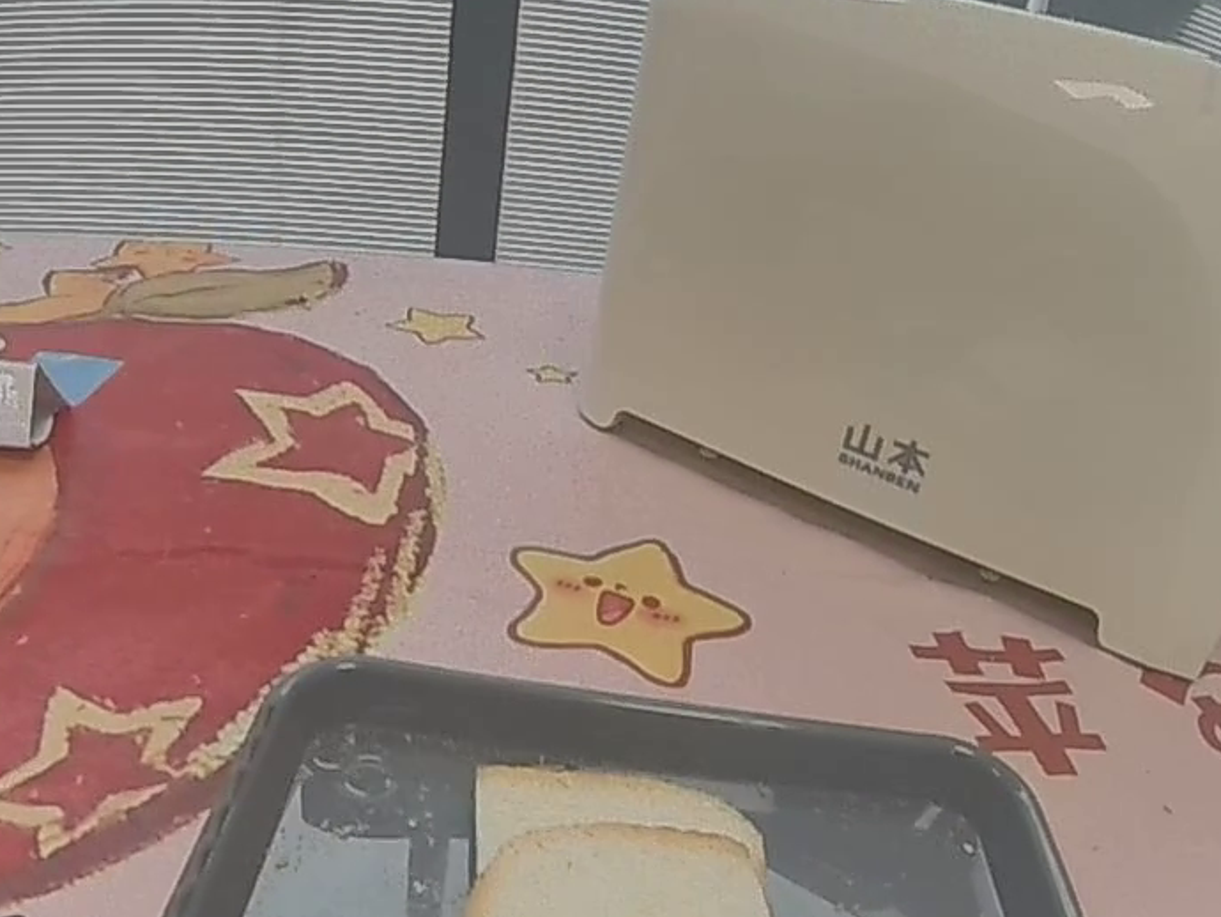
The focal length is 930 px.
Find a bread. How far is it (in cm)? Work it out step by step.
Pixel: (512, 797)
Endpoints: (476, 824), (751, 824)
Apparent size = 751 − 476 = 275 px
True size ≈ 5.0 cm
Distance from the camera = focal length × true size / apparent size = 930 × 5.0 / 275 = 16.9 cm
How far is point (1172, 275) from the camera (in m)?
0.199
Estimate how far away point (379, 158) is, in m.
1.212
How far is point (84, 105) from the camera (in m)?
1.176
